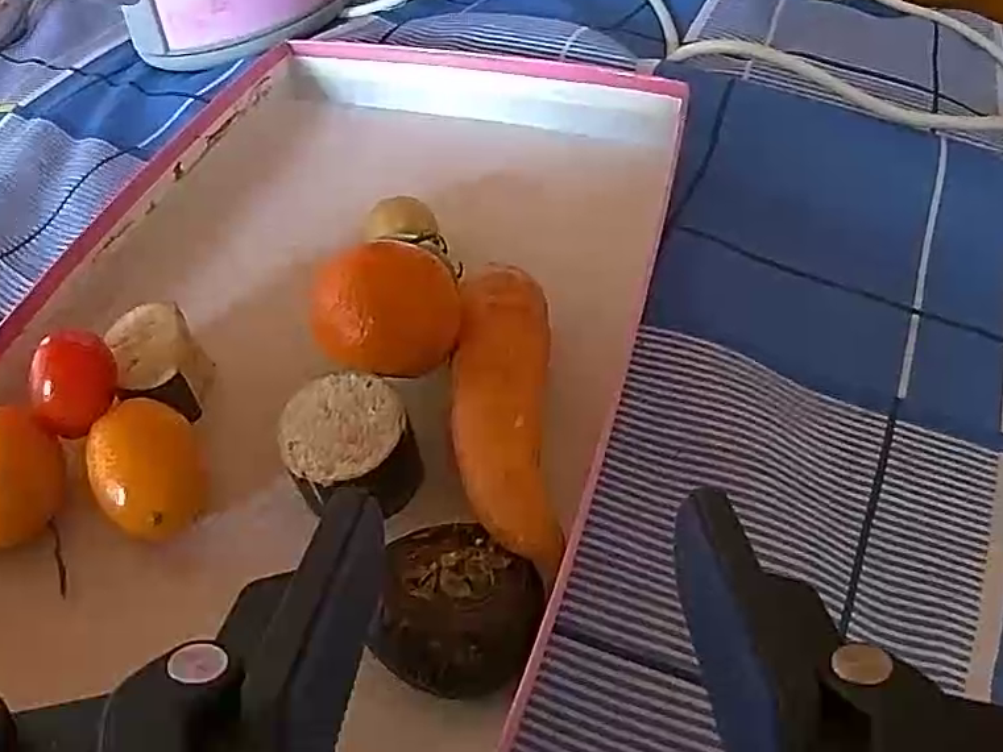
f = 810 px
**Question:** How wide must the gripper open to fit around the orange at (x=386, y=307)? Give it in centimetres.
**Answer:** 3.9 cm.

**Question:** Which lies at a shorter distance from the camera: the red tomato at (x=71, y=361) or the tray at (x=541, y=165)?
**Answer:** The red tomato.

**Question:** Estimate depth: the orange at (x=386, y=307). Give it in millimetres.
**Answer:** 202 mm.

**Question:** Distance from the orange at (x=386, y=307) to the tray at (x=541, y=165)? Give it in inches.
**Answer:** 5.3 in.

